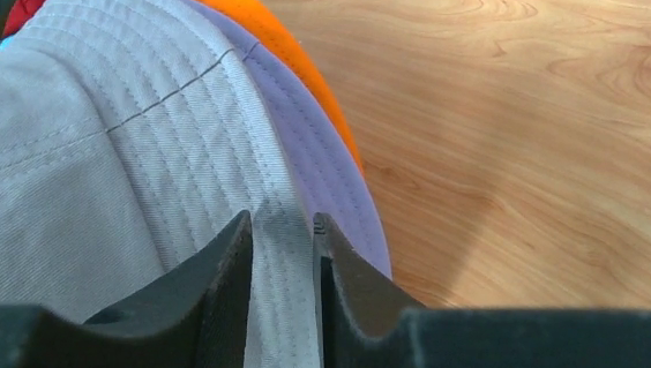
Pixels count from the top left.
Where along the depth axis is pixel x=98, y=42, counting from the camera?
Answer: 17.7 centimetres
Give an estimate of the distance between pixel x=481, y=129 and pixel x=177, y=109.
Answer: 18.6 centimetres
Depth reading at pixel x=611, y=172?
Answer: 24.8 centimetres
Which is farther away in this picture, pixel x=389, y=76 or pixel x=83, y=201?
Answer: pixel x=389, y=76
